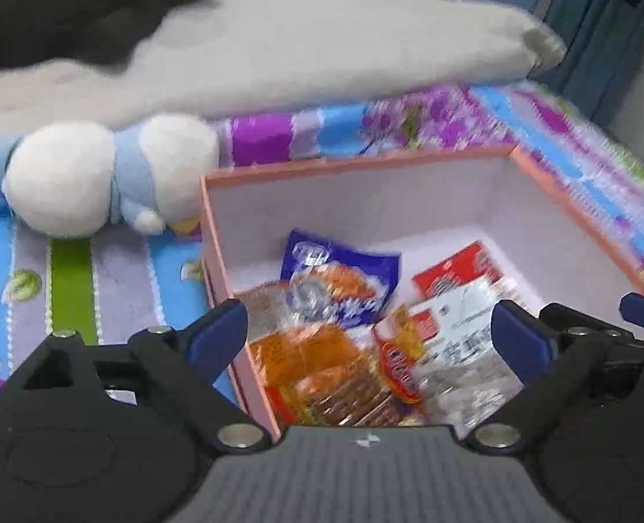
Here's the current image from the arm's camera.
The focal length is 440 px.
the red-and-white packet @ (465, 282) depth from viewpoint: 39.5 cm
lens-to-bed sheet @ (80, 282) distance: 36.8 cm
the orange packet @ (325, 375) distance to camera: 31.3 cm
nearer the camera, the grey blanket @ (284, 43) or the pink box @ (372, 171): the pink box
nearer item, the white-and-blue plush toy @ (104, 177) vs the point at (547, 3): the white-and-blue plush toy @ (104, 177)
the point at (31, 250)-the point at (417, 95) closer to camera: the point at (31, 250)
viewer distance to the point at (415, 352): 35.3 cm
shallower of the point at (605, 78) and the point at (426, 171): the point at (426, 171)
